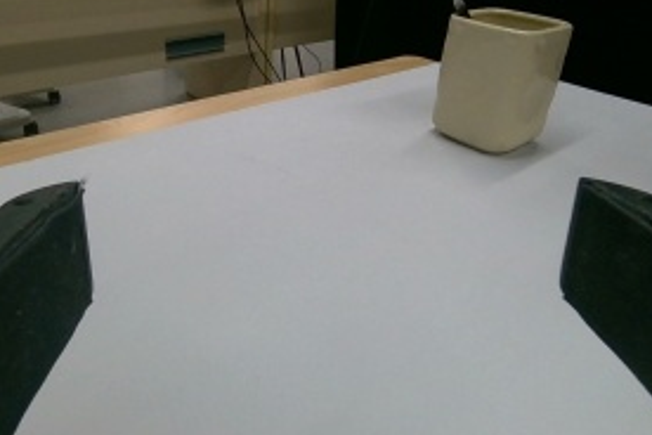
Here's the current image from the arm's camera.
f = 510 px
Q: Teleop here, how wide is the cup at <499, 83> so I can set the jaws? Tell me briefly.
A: 9.8 centimeters wide.
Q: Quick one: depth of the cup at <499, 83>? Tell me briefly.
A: The cup at <499, 83> sits about 41.4 centimeters away.
